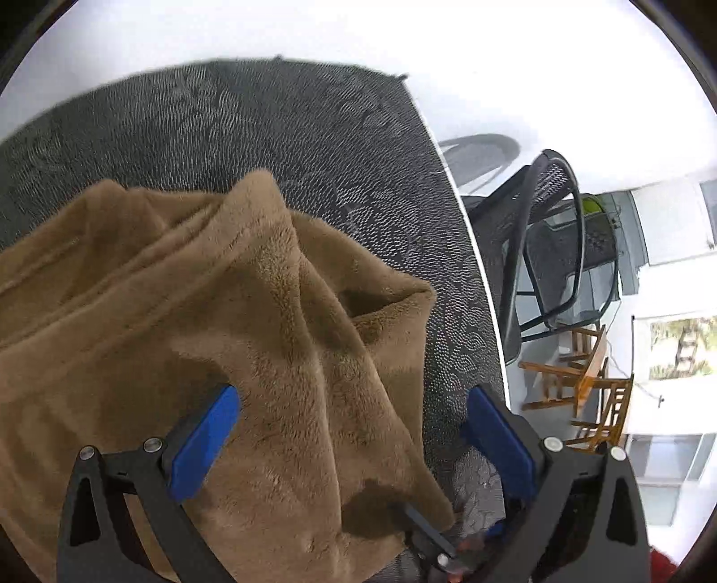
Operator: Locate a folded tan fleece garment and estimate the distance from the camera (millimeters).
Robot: (202, 337), 111 mm
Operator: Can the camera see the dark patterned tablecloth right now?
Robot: Yep.
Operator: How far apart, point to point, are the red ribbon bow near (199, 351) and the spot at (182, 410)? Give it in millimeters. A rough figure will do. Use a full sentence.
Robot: I can't find the red ribbon bow in this picture.
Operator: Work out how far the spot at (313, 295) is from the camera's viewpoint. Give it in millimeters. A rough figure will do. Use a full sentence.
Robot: The spot at (313, 295) appears at a camera distance of 128 mm.
